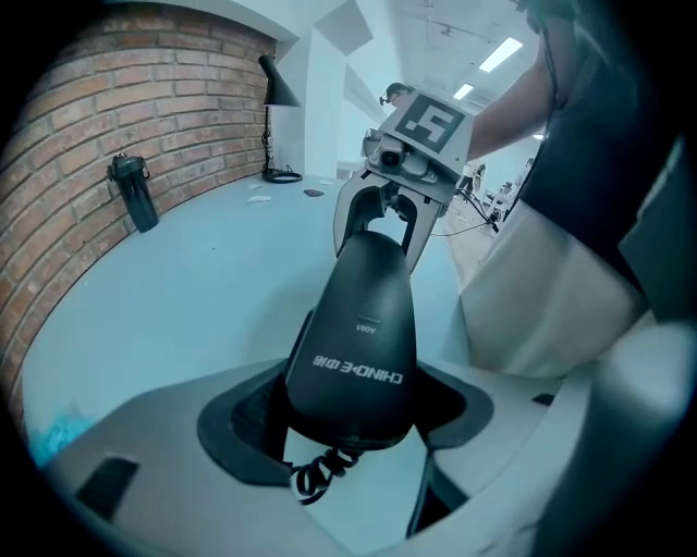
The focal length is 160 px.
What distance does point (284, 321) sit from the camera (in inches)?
6.79

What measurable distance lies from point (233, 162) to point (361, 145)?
211.2cm

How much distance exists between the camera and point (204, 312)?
161 mm

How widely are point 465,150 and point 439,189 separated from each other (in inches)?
1.89

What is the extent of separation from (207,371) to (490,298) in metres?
0.31

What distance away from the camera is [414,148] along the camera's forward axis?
13.1 centimetres

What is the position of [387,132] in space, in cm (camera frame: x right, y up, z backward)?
(4.1, 14.6, -13.2)

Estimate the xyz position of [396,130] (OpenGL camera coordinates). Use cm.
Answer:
(5.0, 14.5, -12.7)

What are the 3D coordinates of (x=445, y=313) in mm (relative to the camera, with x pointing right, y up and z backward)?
(137, -52, -203)

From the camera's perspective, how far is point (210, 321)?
0.15 meters

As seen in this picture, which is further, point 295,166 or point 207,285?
point 295,166

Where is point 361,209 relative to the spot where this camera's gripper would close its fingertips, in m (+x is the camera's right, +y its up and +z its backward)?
(0.010, 0.138, -0.088)

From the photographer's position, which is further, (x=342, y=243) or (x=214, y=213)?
(x=214, y=213)

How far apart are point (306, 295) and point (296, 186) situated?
0.49m

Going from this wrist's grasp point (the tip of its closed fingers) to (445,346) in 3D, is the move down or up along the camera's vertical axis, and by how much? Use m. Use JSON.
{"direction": "down", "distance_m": 0.030}

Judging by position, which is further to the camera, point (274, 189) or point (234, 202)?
point (274, 189)

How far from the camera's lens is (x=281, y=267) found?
23.3cm

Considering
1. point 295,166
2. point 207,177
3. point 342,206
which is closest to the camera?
point 342,206

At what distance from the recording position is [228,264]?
22.2 centimetres

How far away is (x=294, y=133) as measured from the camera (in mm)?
614

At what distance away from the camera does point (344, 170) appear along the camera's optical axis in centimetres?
125.5

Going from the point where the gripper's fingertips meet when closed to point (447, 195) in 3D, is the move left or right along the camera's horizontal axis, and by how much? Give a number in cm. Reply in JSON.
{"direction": "right", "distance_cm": 9.8}

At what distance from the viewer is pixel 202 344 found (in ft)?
0.44

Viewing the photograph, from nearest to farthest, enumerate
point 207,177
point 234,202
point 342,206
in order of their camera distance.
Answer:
point 342,206, point 234,202, point 207,177

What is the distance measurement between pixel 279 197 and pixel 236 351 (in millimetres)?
434

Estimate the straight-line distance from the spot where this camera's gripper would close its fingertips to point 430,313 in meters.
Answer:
0.14

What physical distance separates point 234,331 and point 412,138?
0.27 m
